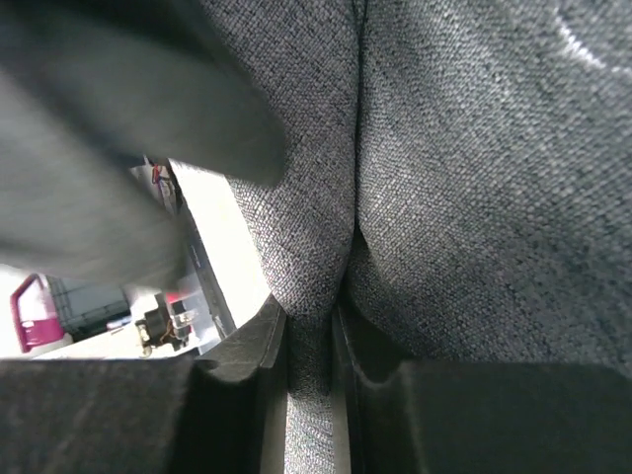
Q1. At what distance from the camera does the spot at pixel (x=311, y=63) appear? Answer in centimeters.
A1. Looks like 9 cm.

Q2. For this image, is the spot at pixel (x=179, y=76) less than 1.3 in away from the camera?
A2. No.

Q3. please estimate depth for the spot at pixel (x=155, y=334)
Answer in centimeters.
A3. I'd estimate 106 cm.

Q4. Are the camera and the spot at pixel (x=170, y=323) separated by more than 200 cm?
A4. No.

